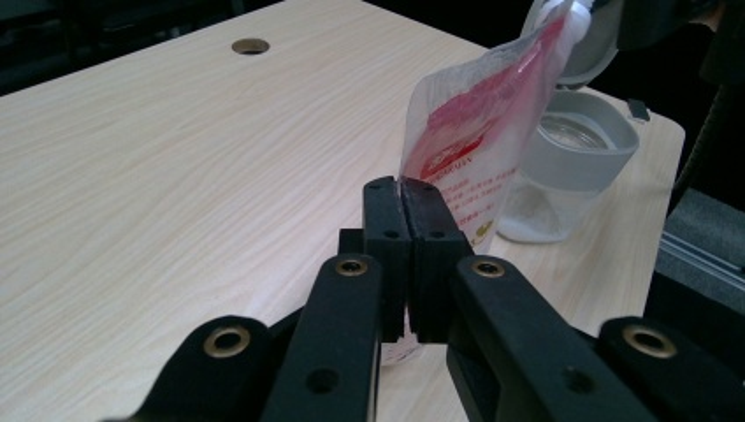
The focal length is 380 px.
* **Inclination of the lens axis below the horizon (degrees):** 48
